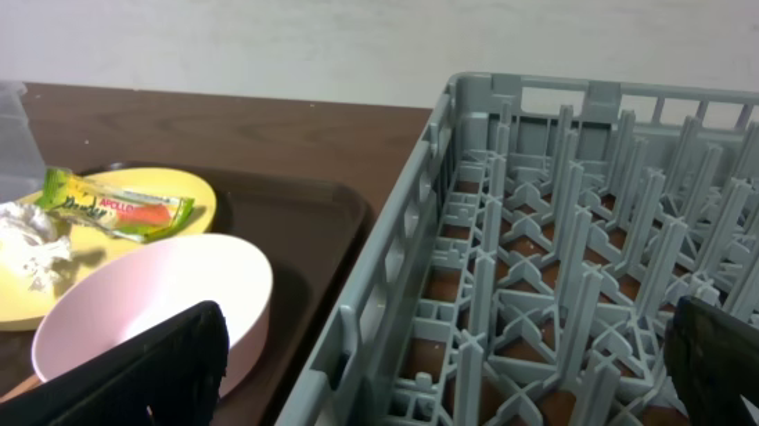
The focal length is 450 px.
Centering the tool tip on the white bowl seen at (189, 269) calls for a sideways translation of 16.7 cm left.
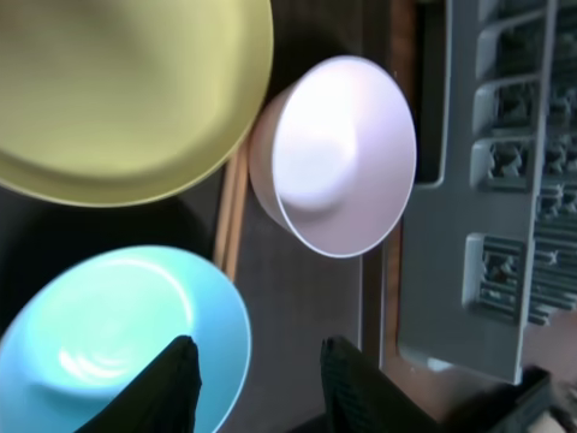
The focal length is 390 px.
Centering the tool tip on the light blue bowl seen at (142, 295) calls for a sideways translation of 6.4 cm left.
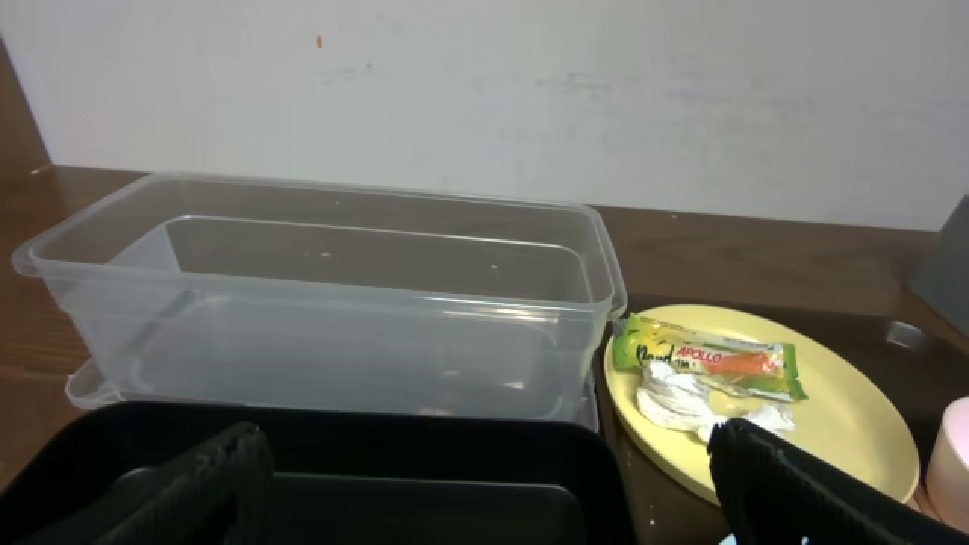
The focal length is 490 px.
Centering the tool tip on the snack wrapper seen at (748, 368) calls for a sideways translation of 18.5 cm right.
